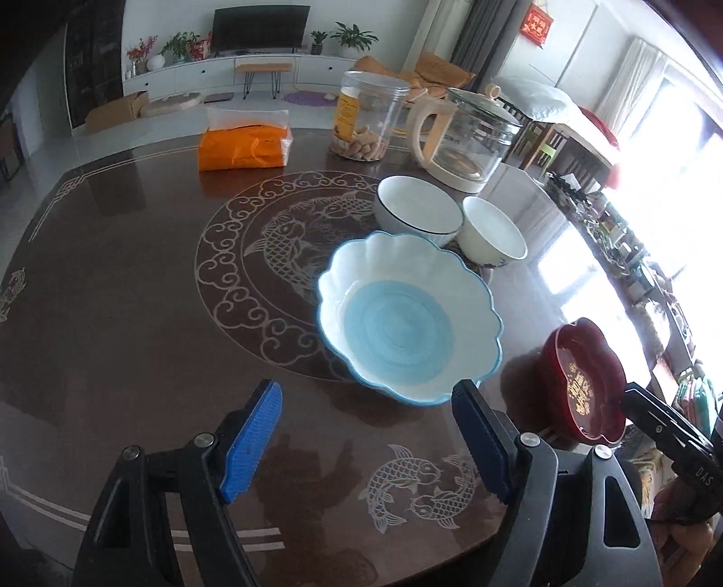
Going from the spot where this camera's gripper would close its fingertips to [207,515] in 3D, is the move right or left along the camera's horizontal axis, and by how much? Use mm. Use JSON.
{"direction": "left", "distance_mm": 36}

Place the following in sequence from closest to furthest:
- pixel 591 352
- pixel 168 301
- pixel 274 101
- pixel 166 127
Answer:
pixel 168 301, pixel 591 352, pixel 166 127, pixel 274 101

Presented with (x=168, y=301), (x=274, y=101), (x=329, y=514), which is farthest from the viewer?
(x=274, y=101)

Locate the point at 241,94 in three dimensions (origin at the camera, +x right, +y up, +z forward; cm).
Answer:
(-111.1, 195.2, 174.8)

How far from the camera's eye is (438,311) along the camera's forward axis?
293 millimetres

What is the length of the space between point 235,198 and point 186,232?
84mm

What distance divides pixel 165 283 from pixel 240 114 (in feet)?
0.875

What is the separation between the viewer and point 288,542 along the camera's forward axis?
6.15 inches

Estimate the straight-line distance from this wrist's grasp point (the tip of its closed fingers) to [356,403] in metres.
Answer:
0.112

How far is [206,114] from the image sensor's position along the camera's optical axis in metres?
1.454

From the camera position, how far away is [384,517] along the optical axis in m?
0.184

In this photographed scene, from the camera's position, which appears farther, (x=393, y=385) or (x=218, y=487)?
(x=393, y=385)

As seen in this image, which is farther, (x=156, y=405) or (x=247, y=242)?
(x=247, y=242)

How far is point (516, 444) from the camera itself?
7.0 cm

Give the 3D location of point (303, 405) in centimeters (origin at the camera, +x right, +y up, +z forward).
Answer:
(-5.2, -7.9, 22.1)

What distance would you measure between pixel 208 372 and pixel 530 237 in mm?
569

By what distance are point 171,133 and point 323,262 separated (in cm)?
198.2

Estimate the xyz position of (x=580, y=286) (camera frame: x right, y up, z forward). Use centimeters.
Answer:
(43.8, 4.9, 44.2)

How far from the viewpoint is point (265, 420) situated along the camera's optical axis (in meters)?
0.096

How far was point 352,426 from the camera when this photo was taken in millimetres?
222

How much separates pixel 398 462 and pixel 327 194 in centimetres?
34.5

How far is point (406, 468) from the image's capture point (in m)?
0.211

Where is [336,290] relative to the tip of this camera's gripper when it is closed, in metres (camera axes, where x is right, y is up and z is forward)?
(-0.026, 0.053, 0.119)

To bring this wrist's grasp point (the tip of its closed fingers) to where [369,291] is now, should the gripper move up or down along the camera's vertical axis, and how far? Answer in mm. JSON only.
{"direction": "up", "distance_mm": 55}

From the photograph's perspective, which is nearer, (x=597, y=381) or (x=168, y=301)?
(x=168, y=301)

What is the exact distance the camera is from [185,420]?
185mm

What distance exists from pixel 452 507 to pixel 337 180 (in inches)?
17.53
